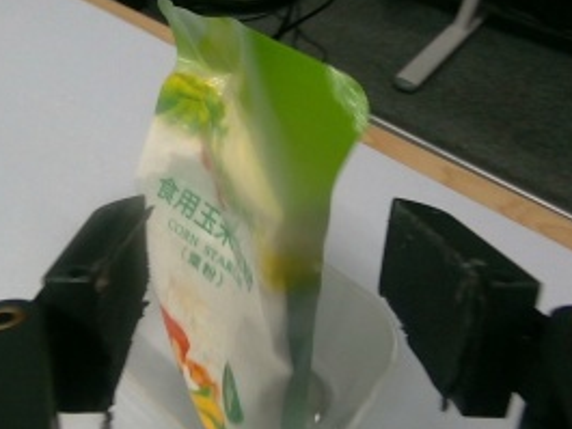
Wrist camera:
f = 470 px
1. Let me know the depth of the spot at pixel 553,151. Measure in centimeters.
approximately 138.1 cm
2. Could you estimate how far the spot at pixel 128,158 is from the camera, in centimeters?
approximately 37.1 cm
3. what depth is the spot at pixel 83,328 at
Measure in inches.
approximately 2.7 in
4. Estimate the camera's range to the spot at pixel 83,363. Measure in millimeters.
approximately 71 mm
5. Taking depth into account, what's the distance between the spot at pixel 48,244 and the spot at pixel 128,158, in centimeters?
approximately 9.6 cm
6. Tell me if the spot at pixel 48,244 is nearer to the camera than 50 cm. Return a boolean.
true
